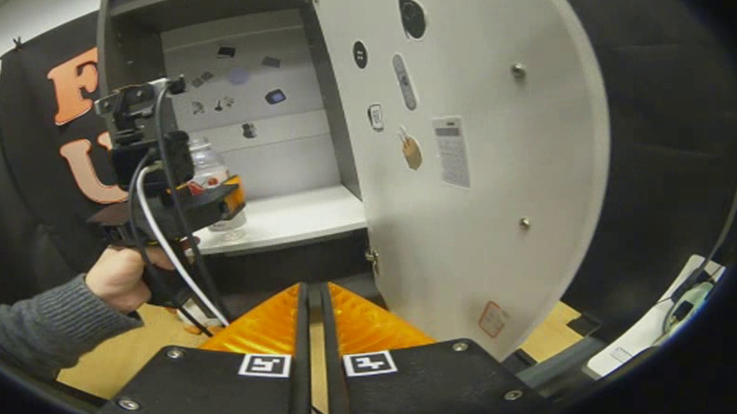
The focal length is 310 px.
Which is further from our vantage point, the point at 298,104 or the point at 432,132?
the point at 298,104

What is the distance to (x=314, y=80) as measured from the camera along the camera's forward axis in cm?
74.4

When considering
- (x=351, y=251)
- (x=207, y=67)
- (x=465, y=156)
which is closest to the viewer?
(x=465, y=156)

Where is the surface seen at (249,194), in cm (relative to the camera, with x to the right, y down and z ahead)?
(-33.2, -3.6, 78.3)

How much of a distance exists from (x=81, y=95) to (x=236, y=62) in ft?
2.052

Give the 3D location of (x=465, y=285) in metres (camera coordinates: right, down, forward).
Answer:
(0.090, 0.082, 0.253)

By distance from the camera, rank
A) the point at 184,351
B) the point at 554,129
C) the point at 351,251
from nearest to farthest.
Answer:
the point at 184,351 → the point at 554,129 → the point at 351,251

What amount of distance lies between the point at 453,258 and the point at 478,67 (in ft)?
0.601

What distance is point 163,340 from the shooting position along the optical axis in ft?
1.968

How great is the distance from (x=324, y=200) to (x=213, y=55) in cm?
54.2

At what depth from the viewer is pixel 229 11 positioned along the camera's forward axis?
0.531 meters

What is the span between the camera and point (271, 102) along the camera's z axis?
2.371 feet

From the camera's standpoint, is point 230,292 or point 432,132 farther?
point 230,292

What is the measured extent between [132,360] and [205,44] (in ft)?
3.393

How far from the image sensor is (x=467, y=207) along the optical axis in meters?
0.220

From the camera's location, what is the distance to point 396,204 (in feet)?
1.193

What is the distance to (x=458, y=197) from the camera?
0.748 ft

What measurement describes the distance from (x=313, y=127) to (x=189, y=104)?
14.07 inches

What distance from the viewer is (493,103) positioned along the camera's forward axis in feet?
0.504

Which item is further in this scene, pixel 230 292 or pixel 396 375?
pixel 230 292

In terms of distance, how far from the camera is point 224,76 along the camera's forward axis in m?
0.652

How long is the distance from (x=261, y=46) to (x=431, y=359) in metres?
0.853

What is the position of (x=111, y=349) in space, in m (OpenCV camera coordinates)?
(-0.683, 0.513, 0.513)
